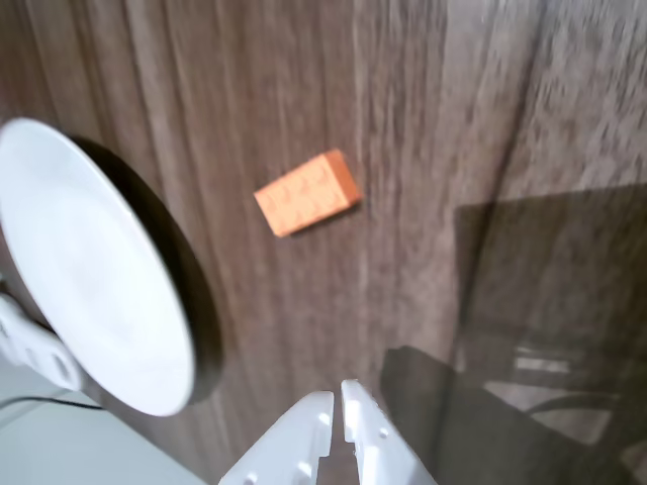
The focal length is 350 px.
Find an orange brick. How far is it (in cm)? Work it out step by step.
Position in the image: (319, 187)
Edge pixels: (295, 169), (320, 219)
Size in pixels = sqrt((320 - 295)^2 + (219 - 169)^2) = 56 px
Actual size: about 1.8 cm
Depth = focal length * actual size / size in pixels = 350 * 1.8 / 56 = 11.2 cm
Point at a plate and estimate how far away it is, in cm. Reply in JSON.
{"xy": [91, 267], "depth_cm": 24.2}
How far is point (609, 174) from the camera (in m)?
0.078
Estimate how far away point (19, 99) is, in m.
0.229
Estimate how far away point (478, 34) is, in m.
0.082
